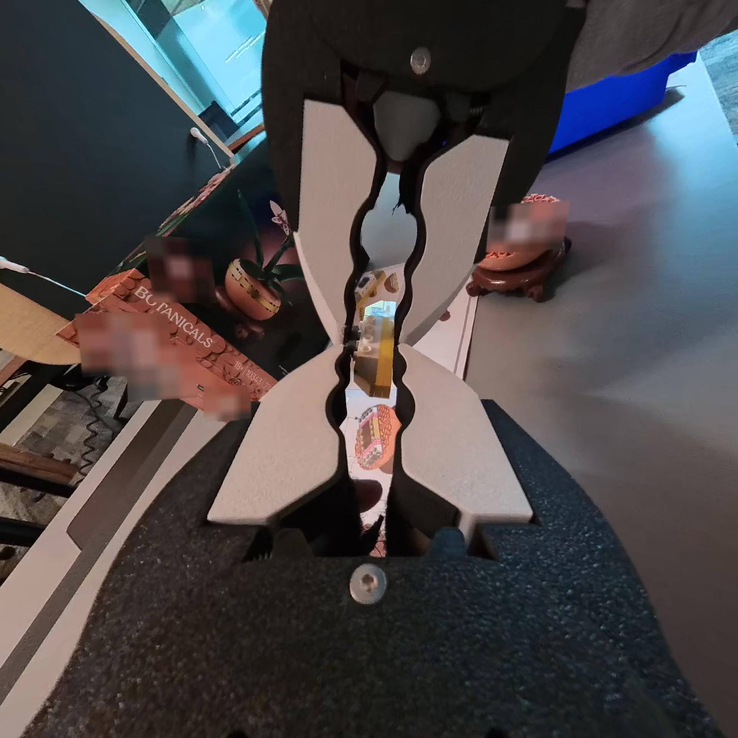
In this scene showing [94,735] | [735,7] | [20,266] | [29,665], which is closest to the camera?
[94,735]

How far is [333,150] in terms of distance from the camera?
0.105 m

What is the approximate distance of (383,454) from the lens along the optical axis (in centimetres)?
25.3

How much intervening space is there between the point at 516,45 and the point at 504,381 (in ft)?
0.640

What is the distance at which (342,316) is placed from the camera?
134 millimetres

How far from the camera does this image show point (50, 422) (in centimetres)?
294.5

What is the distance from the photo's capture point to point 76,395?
303.6cm

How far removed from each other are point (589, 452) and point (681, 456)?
1.60 inches

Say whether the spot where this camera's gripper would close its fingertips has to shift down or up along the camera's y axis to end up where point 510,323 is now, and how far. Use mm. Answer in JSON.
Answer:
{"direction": "up", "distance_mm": 31}

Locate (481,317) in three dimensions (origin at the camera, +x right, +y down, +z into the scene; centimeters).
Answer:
(10.6, -4.8, 29.0)

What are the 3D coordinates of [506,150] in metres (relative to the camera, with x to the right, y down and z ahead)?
(0.047, -0.074, 0.105)

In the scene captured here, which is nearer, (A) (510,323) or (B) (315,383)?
(B) (315,383)

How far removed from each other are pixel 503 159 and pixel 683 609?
203 millimetres

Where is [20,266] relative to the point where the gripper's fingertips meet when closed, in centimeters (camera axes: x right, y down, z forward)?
(-29.5, -7.7, 11.8)

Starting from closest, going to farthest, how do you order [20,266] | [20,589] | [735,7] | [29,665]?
[735,7] → [20,266] → [29,665] → [20,589]

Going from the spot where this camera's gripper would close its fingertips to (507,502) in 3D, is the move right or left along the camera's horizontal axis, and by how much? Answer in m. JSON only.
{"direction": "right", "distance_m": 0.029}

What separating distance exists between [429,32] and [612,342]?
21.7cm

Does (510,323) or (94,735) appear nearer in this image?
(94,735)

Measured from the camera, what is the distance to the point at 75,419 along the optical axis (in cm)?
265.5

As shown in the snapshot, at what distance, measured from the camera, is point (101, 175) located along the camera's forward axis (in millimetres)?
317

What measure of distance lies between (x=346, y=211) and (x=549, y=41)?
2.91 inches

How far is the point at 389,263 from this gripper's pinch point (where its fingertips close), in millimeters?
318

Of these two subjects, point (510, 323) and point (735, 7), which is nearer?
point (735, 7)

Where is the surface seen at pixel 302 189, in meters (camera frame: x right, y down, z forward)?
(-0.024, -0.064, 0.111)

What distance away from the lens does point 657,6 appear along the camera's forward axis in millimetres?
138

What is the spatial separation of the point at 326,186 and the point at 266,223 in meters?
0.232

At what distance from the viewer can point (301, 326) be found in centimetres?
35.2
